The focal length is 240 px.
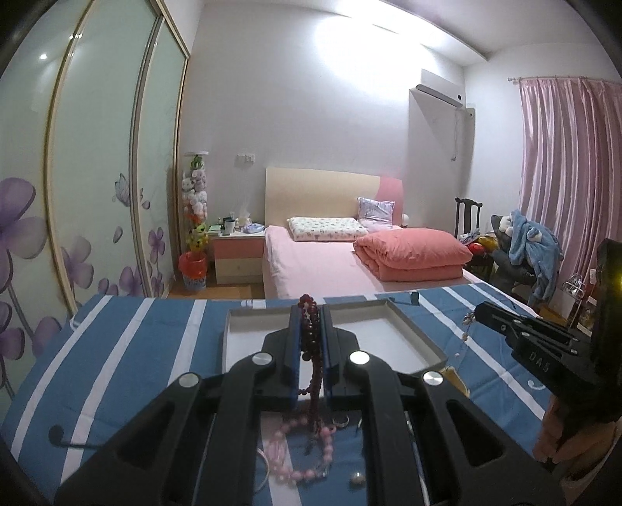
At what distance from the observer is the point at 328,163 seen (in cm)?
226.2

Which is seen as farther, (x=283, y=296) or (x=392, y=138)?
(x=392, y=138)

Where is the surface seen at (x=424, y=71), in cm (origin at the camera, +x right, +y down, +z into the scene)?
(132.8, -213.3, 194.9)

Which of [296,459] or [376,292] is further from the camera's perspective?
[376,292]

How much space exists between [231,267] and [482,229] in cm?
293.6

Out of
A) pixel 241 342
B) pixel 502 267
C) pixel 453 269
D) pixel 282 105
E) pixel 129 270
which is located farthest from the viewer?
pixel 282 105

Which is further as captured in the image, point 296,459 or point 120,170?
point 120,170

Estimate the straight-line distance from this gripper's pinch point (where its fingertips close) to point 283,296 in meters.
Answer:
1.060

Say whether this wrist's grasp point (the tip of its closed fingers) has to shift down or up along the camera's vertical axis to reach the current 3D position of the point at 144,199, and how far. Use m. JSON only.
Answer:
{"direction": "up", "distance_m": 0.407}

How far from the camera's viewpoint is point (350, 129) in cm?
219.4

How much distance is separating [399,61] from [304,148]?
170.3 centimetres

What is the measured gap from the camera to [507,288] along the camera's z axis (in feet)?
5.256

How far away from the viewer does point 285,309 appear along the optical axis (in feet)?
1.414

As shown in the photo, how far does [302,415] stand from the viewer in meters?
0.244

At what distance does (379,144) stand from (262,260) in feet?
5.602

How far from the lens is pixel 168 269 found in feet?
6.034

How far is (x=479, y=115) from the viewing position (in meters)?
2.211

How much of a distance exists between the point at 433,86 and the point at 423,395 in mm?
3172

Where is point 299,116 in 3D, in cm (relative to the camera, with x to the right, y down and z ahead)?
(-10.5, -132.9, 204.8)

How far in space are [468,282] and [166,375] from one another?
167.2cm

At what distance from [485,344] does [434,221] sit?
9.121ft

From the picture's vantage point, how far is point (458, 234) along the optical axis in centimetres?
251.4

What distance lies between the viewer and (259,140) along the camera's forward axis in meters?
2.040

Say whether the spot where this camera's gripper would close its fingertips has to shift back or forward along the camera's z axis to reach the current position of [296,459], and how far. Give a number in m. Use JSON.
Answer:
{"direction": "forward", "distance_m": 0.057}

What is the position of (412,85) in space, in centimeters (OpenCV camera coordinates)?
(121.4, -201.8, 214.3)

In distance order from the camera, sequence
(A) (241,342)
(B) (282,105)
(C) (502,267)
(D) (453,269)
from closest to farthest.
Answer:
(A) (241,342) < (D) (453,269) < (C) (502,267) < (B) (282,105)

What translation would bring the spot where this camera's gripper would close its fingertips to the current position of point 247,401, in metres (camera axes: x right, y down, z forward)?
(-0.017, 0.004, -0.077)
